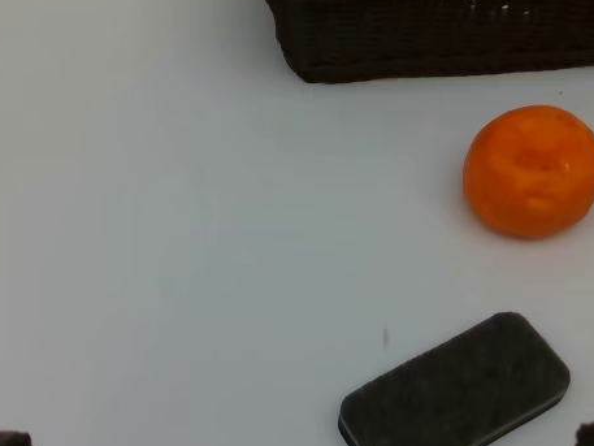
| the dark basket at (x=467, y=24) or the orange at (x=534, y=170) in front | orange |
| point (x=355, y=211) depth (from camera) (cm) | 47 |
| point (x=582, y=407)/point (x=488, y=94) closer to camera | point (x=582, y=407) |
| the dark basket at (x=467, y=24)–the dark eraser at (x=456, y=399) distance (cm) | 24 |
| point-to-point distance the orange at (x=534, y=170)–point (x=582, y=407) (cm) | 12 |
| estimated 3D distance, point (x=488, y=94) to point (x=87, y=308) (cm) | 29 |
| straight-line distance point (x=207, y=116) to point (x=116, y=26) (cm) | 11 |
| the dark eraser at (x=456, y=399) depth (cm) | 38 |
